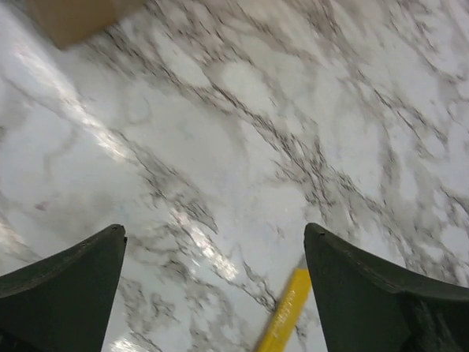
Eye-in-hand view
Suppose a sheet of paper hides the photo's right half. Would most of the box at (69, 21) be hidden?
no

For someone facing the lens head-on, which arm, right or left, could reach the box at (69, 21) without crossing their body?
right

